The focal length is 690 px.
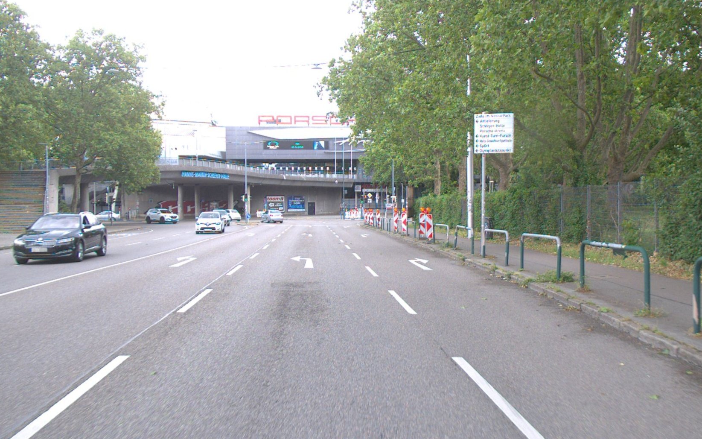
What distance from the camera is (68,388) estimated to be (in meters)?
5.87

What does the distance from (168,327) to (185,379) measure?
2.67 metres

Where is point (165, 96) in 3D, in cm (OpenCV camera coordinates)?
(-1692, -1074, 6359)

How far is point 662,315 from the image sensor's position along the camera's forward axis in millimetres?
9282

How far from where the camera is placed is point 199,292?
1270cm

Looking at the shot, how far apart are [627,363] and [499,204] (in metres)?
27.2

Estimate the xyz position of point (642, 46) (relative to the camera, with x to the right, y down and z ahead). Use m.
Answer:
(7.76, -4.38, 17.99)

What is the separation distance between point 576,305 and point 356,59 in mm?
16844

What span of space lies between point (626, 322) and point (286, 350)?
15.5 ft

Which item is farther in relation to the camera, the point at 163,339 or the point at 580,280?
the point at 580,280

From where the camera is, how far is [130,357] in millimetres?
7166

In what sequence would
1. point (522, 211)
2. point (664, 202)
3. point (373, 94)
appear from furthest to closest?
1. point (522, 211)
2. point (373, 94)
3. point (664, 202)

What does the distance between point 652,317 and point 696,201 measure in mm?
7622

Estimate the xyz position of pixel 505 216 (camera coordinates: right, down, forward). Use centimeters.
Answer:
(758, -15, 3359)

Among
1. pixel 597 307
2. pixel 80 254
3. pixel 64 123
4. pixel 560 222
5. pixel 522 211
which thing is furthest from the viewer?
pixel 64 123

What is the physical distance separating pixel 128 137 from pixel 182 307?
168ft

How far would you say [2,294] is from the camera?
12.7 meters

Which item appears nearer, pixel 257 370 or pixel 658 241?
pixel 257 370

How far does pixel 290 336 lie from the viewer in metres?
8.34

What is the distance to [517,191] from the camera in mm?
30507

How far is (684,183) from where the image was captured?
52.8 ft

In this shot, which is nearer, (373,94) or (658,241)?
(658,241)

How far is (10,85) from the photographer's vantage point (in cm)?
4944
